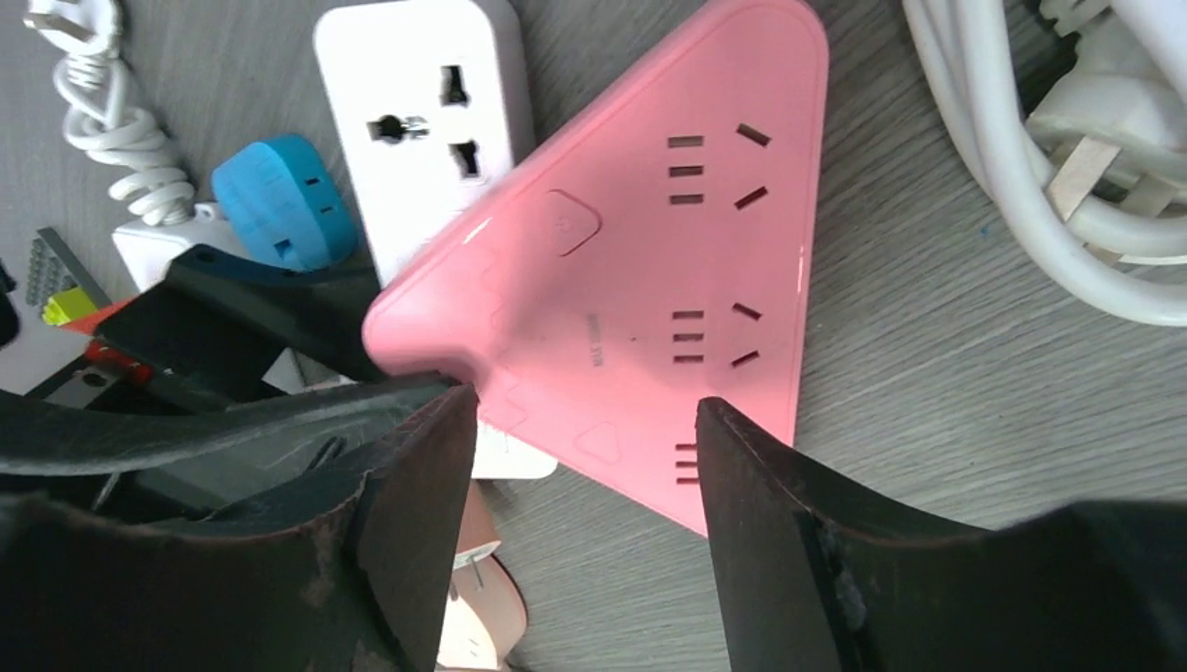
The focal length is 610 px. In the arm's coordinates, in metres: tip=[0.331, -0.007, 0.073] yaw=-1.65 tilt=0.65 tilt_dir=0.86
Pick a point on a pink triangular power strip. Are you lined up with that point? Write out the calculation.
Pink triangular power strip: pixel (658, 238)
Spot straight below the gripper: (613, 379)
Error right in the picture ≈ 0.009 m
Error up in the picture ≈ 0.039 m
Picture right, in the arm's axes = (cos(yaw), sin(yaw)) = (cos(-1.65), sin(-1.65)) = (-0.079, -0.997)
Picture up, in the arm's axes = (-sin(yaw), cos(yaw)) = (0.997, -0.079)
Move = error right * picture right + error up * picture up = 0.009 * (-0.079, -0.997) + 0.039 * (0.997, -0.079) = (0.038, -0.012) m
Goal = tip + move = (0.331, -0.007) + (0.038, -0.012) = (0.369, -0.019) m
Length of the move = sqrt(0.038^2 + (-0.012)^2) = 0.040 m
Lined up (within 0.02 m)? 0.040 >= 0.02, so no
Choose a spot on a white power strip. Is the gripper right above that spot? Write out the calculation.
White power strip: pixel (420, 98)
Spot straight below the gripper: (613, 379)
Error right in the picture ≈ -0.063 m
Error up in the picture ≈ 0.064 m
Picture right, in the arm's axes = (cos(yaw), sin(yaw)) = (cos(-1.65), sin(-1.65)) = (-0.079, -0.997)
Picture up, in the arm's axes = (-sin(yaw), cos(yaw)) = (0.997, -0.079)
Move = error right * picture right + error up * picture up = -0.063 * (-0.079, -0.997) + 0.064 * (0.997, -0.079) = (0.069, 0.058) m
Goal = tip + move = (0.331, -0.007) + (0.069, 0.058) = (0.400, 0.051) m
Length of the move = sqrt(0.069^2 + 0.058^2) = 0.090 m
Lined up (within 0.02 m)? 0.090 >= 0.02, so no
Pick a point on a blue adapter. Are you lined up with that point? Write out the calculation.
Blue adapter: pixel (280, 203)
Spot straight below the gripper: (613, 379)
Error right in the picture ≈ -0.177 m
Error up in the picture ≈ 0.012 m
Picture right, in the arm's axes = (cos(yaw), sin(yaw)) = (cos(-1.65), sin(-1.65)) = (-0.079, -0.997)
Picture up, in the arm's axes = (-sin(yaw), cos(yaw)) = (0.997, -0.079)
Move = error right * picture right + error up * picture up = -0.177 * (-0.079, -0.997) + 0.012 * (0.997, -0.079) = (0.026, 0.176) m
Goal = tip + move = (0.331, -0.007) + (0.026, 0.176) = (0.357, 0.169) m
Length of the move = sqrt(0.026^2 + 0.176^2) = 0.178 m
Lined up (within 0.02 m)? 0.178 >= 0.02, so no
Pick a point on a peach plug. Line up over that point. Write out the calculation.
Peach plug: pixel (476, 588)
Spot straight below the gripper: (613, 379)
Error right in the picture ≈ -0.098 m
Error up in the picture ≈ -0.184 m
Picture right, in the arm's axes = (cos(yaw), sin(yaw)) = (cos(-1.65), sin(-1.65)) = (-0.079, -0.997)
Picture up, in the arm's axes = (-sin(yaw), cos(yaw)) = (0.997, -0.079)
Move = error right * picture right + error up * picture up = -0.098 * (-0.079, -0.997) + (-0.184) * (0.997, -0.079) = (-0.176, 0.112) m
Goal = tip + move = (0.331, -0.007) + (-0.176, 0.112) = (0.155, 0.105) m
Length of the move = sqrt((-0.176)^2 + 0.112^2) = 0.209 m
Lined up before moving (within 0.02 m)? 0.209 >= 0.02, so no
